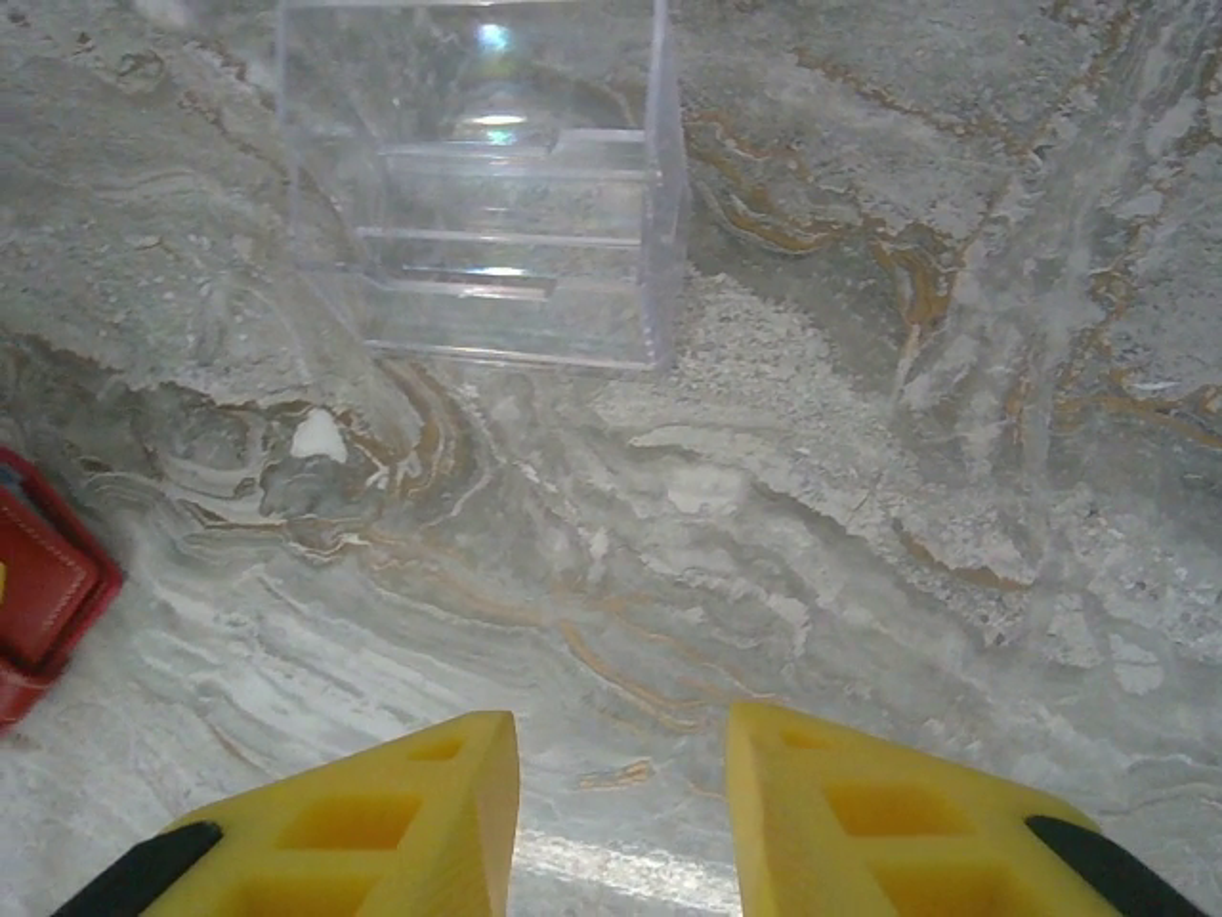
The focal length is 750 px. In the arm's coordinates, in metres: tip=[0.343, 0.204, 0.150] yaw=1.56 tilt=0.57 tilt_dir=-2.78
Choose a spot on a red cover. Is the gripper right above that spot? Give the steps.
Red cover: at (62, 581)
Where the gripper would land: (723, 613)
Gap right in the image: about -0.226 m
Gap up in the image: about 0.012 m
Image right, in the arm's axes = (cos(yaw), sin(yaw)) = (cos(1.56), sin(1.56)) = (0.011, 1.000)
Image up, in the arm's axes = (-sin(yaw), cos(yaw)) = (-1.000, 0.011)
Move = gap right * image right + gap up * image up = -0.226 * (0.011, 1.000) + 0.012 * (-1.000, 0.011) = (-0.014, -0.226) m
New position = tip + move = (0.343, 0.204) + (-0.014, -0.226) = (0.329, -0.022) m
Distance to move = sqrt((-0.014)^2 + (-0.226)^2) = 0.226 m
Lined up (within 0.02 m)? 0.226 >= 0.02, so no
